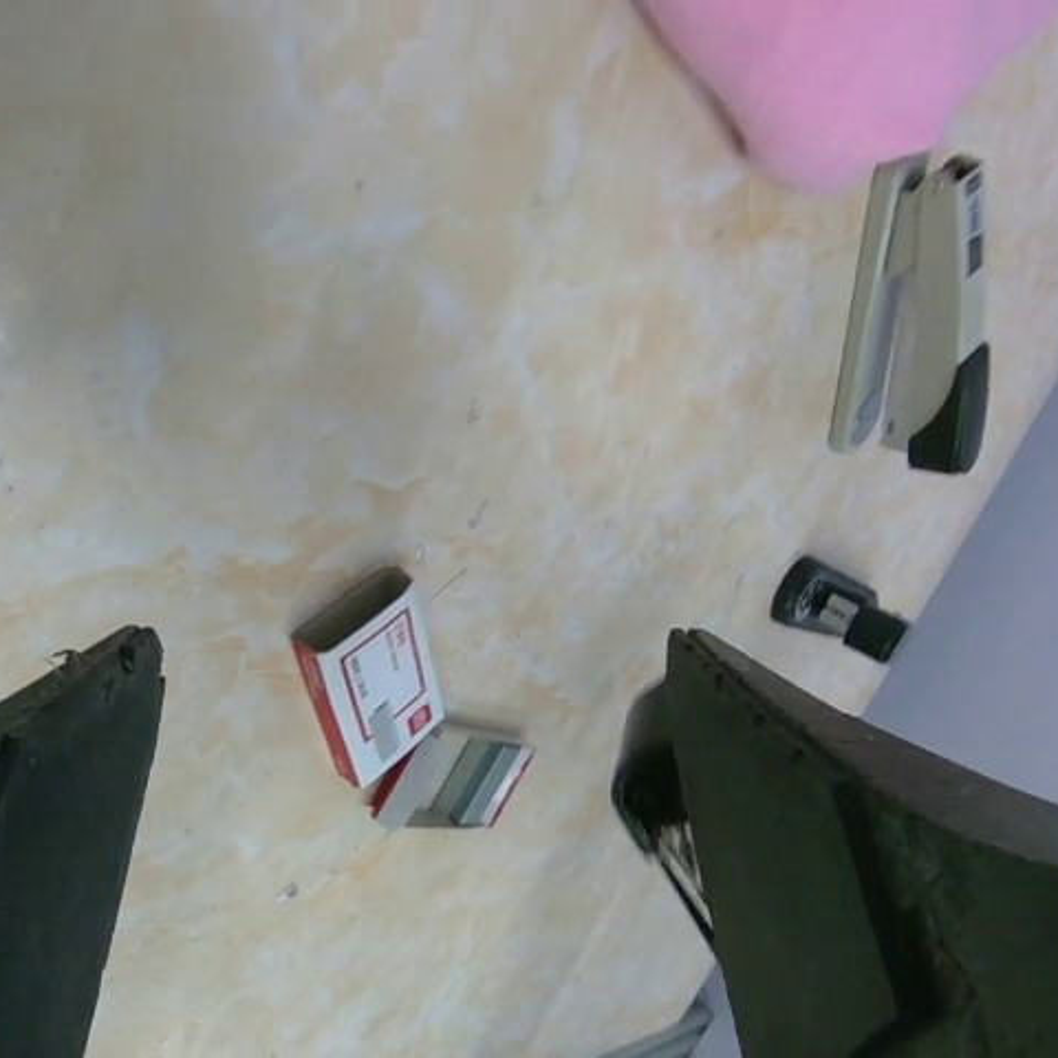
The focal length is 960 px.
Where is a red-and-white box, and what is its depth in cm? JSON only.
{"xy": [360, 644], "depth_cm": 27.3}
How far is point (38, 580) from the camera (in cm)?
21.1
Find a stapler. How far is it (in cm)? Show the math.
Pixel: (913, 373)
Edges: (903, 448), (951, 159)
Size in pixels = √((951 - 903)² + (448 - 159)²) = 293 px
Actual size ≈ 13.4 cm
Depth = focal length · actual size / size in pixels = 960 · 13.4 / 293 = 43.9 cm
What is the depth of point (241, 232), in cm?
20.9
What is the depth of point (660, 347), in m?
0.339
